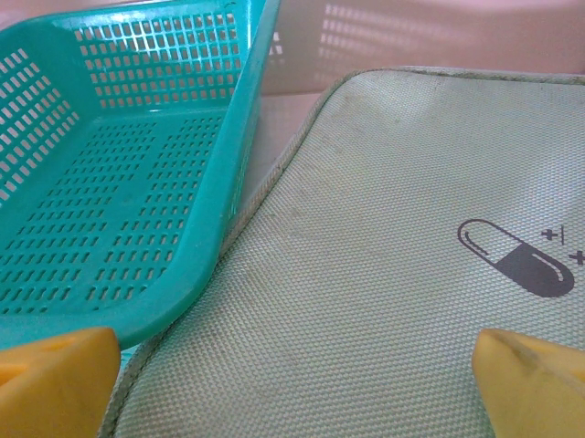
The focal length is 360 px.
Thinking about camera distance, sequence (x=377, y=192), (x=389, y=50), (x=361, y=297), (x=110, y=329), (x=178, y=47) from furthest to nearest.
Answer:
1. (x=389, y=50)
2. (x=178, y=47)
3. (x=377, y=192)
4. (x=361, y=297)
5. (x=110, y=329)

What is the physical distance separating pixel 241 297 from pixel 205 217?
0.030 metres

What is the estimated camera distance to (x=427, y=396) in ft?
0.308

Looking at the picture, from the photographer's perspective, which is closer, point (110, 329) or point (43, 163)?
point (110, 329)

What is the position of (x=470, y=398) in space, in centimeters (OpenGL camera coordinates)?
(4.7, -4.7, -9.3)

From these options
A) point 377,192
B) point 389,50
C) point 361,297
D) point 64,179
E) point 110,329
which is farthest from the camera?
point 389,50

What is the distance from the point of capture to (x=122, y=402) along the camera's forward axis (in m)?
0.097

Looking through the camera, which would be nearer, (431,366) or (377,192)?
(431,366)

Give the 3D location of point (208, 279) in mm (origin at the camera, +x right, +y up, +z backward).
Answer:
(-25, -19, -110)

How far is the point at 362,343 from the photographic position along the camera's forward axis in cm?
10.6

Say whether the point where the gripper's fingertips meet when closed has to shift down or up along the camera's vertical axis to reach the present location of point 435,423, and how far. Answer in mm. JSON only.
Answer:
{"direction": "down", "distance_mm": 18}

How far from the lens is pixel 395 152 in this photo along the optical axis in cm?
16.5

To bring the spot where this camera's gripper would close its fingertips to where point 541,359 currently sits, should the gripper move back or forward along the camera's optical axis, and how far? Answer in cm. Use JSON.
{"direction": "back", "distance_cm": 2.0}

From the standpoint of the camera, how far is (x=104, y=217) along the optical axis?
0.938 ft

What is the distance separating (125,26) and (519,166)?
1.203ft

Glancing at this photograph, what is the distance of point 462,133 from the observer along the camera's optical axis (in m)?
0.167

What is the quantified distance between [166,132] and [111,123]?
0.257 feet

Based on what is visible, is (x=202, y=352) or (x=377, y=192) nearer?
(x=202, y=352)

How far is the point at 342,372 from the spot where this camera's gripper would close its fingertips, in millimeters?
17

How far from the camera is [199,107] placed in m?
0.387

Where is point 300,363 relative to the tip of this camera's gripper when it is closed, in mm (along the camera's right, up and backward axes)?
(1, -8, -8)

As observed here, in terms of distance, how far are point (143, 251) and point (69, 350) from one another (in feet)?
0.614

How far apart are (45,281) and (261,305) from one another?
206mm

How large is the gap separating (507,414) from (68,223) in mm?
309

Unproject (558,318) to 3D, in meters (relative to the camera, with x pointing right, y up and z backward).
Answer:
(0.079, -0.030, -0.105)

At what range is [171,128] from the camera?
1.218ft

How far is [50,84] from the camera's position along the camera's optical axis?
1.181 feet
